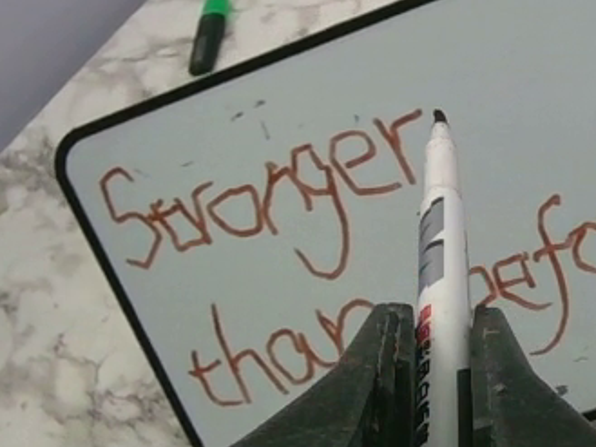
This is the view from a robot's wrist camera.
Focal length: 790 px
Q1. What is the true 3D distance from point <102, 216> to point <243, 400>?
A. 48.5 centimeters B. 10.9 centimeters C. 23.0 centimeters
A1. B

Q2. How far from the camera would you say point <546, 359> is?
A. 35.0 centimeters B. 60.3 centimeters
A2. A

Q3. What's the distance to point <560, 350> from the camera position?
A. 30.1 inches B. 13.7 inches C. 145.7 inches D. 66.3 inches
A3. B

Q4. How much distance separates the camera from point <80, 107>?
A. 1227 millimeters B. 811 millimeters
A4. B

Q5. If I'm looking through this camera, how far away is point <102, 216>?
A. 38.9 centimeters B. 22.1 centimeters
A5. A

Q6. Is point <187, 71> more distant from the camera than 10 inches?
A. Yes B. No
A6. A

